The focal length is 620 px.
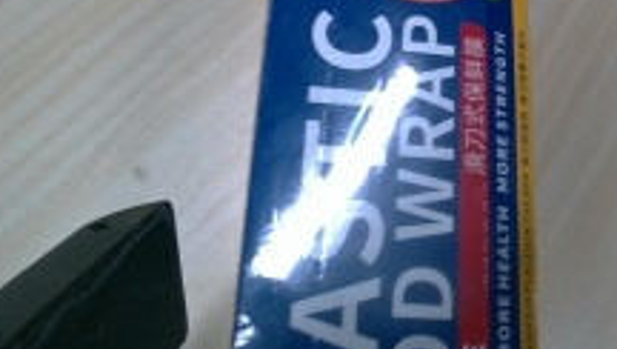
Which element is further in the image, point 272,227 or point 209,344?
point 209,344

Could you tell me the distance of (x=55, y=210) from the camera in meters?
0.15

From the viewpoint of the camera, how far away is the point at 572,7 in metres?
0.18

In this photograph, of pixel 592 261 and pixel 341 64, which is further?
pixel 592 261

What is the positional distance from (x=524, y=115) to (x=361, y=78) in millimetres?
29

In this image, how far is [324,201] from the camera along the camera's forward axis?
9.5 centimetres

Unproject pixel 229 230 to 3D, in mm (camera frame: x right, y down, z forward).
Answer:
(-18, 13, 151)

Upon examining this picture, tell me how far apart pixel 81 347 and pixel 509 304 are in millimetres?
59

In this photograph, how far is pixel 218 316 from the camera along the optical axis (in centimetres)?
14.5

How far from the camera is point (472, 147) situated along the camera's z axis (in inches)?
3.87

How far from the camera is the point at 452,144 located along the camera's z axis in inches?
3.87

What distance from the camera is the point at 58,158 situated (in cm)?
15.1

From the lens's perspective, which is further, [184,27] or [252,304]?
[184,27]

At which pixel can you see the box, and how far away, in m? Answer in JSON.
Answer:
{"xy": [398, 198], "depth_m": 0.095}

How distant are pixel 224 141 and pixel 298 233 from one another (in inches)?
2.69

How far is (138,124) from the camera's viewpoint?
0.511ft

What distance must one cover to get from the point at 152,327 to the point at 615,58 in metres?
0.15

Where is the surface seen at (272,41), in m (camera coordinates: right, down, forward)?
(-0.005, -0.021, 0.101)
